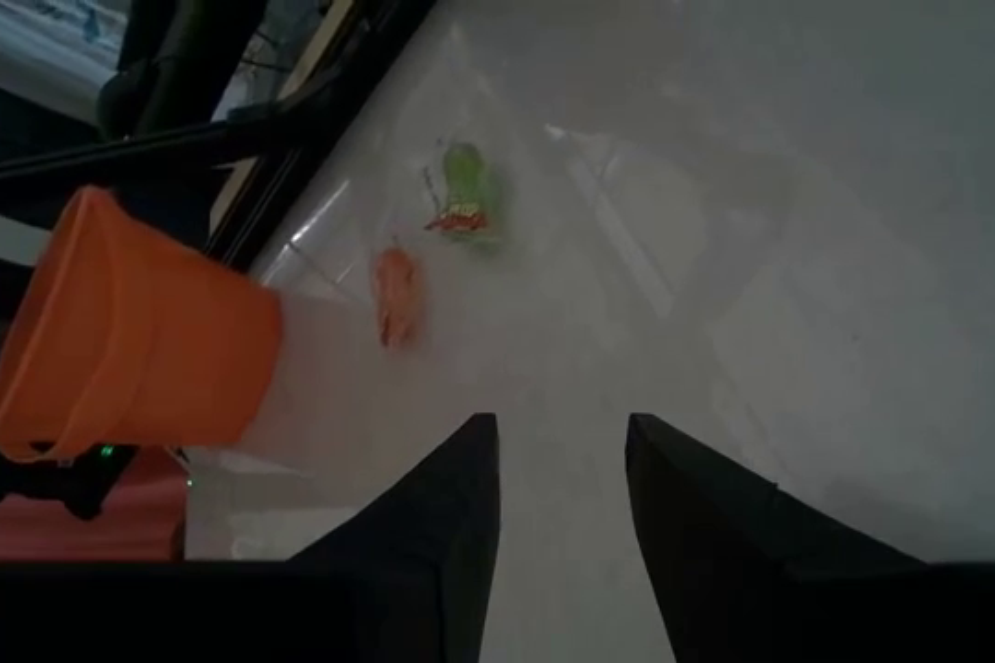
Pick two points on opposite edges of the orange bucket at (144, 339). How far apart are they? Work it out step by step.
True span ≈ 15.9 cm
Opposite edges: (21, 309), (256, 409)
Span in the image = sqrt((256 - 21)^2 + (409 - 309)^2) = 255 px
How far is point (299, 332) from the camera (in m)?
0.353
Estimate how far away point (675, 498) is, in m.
0.083
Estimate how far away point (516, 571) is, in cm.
18.9
